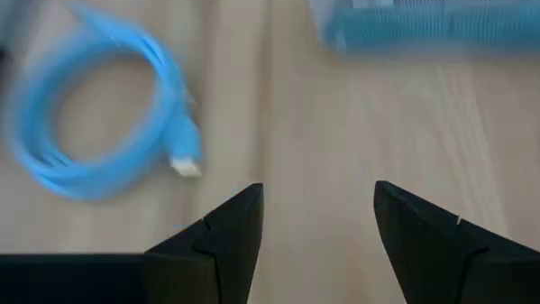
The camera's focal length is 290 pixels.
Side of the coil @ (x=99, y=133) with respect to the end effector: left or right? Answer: From what I can see, left.
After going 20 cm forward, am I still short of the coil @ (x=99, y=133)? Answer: No.
